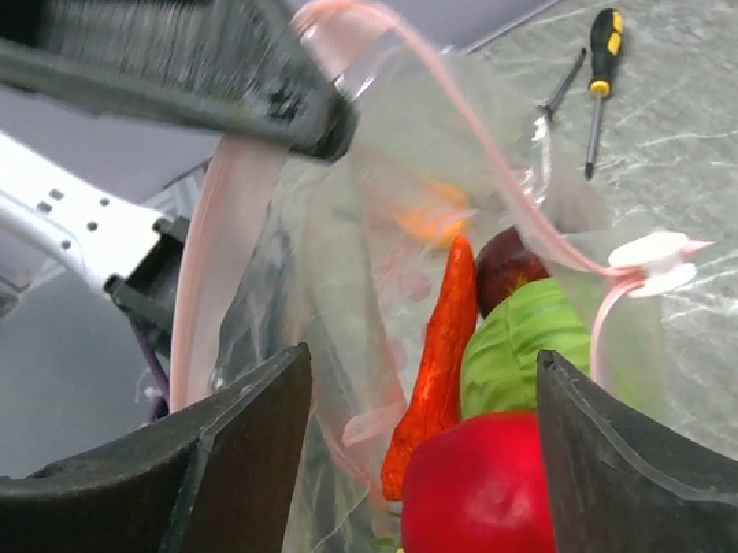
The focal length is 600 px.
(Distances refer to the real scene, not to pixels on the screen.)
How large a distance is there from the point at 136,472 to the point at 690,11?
0.649 meters

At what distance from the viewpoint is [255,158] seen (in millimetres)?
137

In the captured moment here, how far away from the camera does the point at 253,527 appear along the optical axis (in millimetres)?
107

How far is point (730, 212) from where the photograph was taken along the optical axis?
41.1 centimetres

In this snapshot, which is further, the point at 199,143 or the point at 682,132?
the point at 199,143

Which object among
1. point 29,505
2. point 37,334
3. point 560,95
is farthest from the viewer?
point 37,334

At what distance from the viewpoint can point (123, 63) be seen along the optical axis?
4.97 inches

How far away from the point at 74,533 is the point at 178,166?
0.681 m

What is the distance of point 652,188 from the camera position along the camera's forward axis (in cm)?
45.1

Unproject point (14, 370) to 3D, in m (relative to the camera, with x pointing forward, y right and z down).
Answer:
(0.613, -0.338, 0.091)

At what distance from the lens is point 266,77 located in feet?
0.402

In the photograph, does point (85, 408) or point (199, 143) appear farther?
point (199, 143)

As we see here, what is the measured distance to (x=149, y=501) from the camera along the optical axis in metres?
0.072

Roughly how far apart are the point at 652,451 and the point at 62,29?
0.437 ft

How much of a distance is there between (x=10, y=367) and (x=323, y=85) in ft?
2.009

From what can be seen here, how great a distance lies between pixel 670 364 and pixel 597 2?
42.8cm

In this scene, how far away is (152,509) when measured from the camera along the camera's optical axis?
0.237ft

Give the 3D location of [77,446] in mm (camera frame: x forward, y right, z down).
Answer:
(524, -240, 142)

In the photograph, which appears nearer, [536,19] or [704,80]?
[704,80]

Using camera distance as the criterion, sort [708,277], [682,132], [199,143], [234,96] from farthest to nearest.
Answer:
[199,143]
[682,132]
[708,277]
[234,96]

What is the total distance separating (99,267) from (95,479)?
13.07 inches

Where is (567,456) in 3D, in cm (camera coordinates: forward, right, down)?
(10.2, 3.6, 3.2)

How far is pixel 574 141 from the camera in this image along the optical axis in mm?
508
